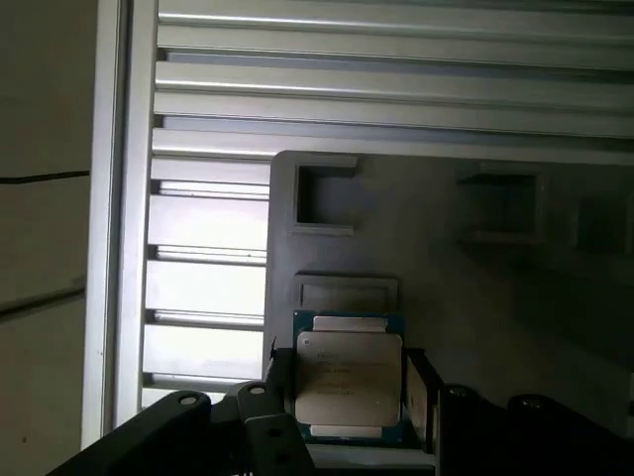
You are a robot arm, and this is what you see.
camera to pixel (526, 61) distance pls
Options: 229 millimeters | 114 millimeters
229 millimeters
Depth reading at the cpu seen at (348, 381)?
Options: 69 millimeters | 232 millimeters | 104 millimeters | 155 millimeters
155 millimeters
what depth is pixel (227, 192) at
Options: 30 millimeters | 119 millimeters | 236 millimeters | 60 millimeters
236 millimeters
How far is pixel (201, 119) beyond pixel (362, 317) as seen from the camera?
Options: 75 millimeters | 49 millimeters
75 millimeters
